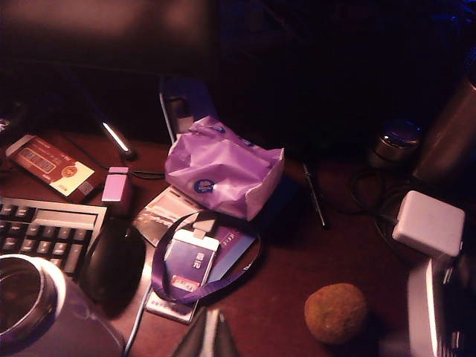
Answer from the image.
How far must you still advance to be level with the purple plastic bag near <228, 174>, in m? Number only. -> 0.306
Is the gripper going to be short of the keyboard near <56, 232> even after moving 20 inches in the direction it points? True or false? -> False
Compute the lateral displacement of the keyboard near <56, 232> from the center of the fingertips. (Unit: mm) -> left: 223
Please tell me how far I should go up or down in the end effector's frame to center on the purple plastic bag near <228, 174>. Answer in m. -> down: 0.119
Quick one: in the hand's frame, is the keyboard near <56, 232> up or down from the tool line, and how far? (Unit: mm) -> down: 179
